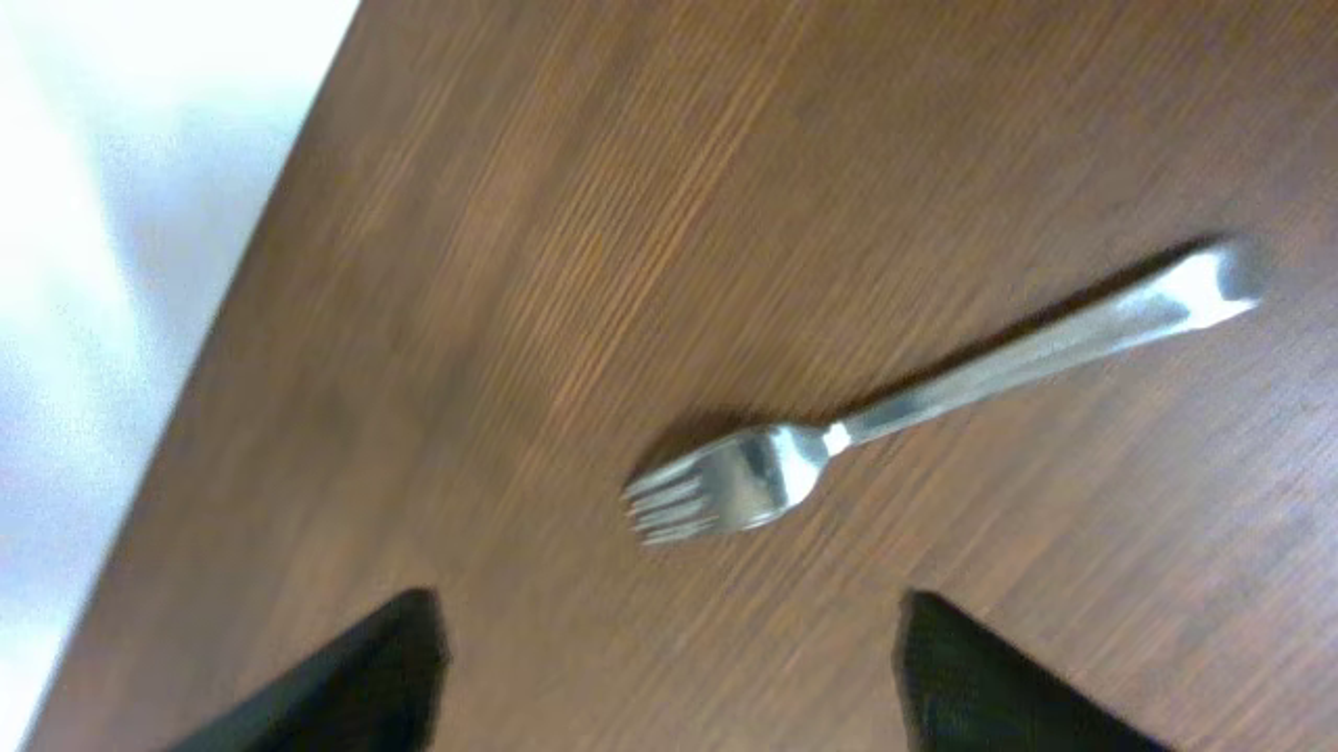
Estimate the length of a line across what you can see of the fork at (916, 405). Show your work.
Real size ≈ 18.6 cm
Endpoints: (636, 526), (1249, 264)
Size in the image = √((1249 - 636)² + (526 - 264)²) = 667 px
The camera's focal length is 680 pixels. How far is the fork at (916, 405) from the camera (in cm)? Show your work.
Depth = focal length × real size / size in the image = 680 × 18.6 / 667 = 19.0 cm
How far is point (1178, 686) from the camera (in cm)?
18.6
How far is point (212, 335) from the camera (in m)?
0.268
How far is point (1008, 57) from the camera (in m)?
0.185
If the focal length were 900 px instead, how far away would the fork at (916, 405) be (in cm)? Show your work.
Depth = focal length × real size / size in the image = 900 × 18.6 / 667 = 25.1 cm
